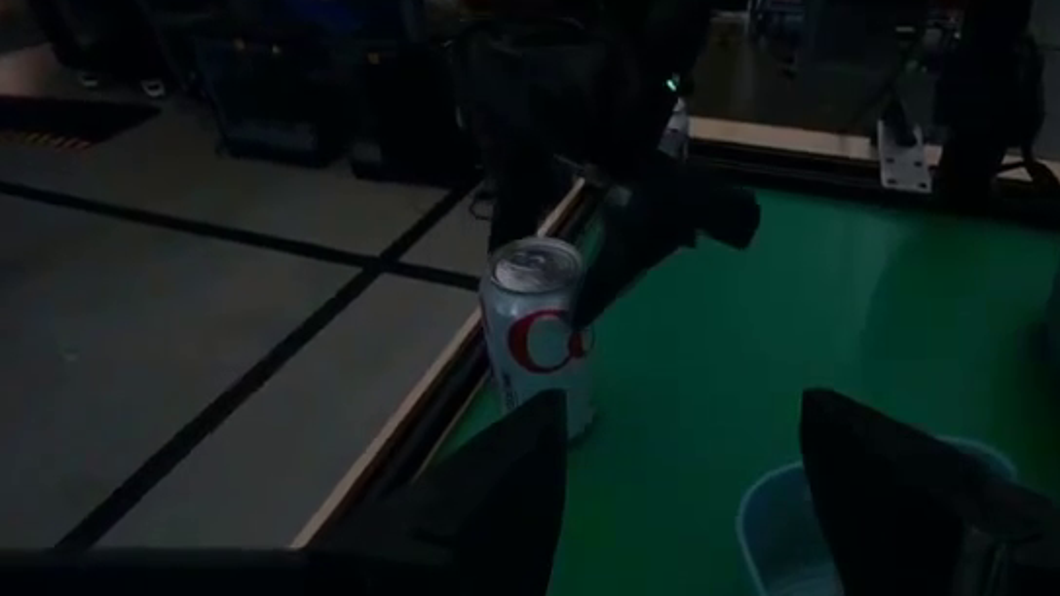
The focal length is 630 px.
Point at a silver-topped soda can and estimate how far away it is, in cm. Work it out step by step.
Pixel: (534, 345)
Endpoints: (487, 345), (591, 334)
Span in the image = √((591 - 487)² + (345 - 334)²) = 105 px
True span ≈ 5.9 cm
Distance = focal length · true span / span in the image = 630 · 5.9 / 105 = 35.4 cm
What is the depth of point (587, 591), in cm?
32.6
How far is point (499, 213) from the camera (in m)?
0.377
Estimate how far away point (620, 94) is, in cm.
30.6
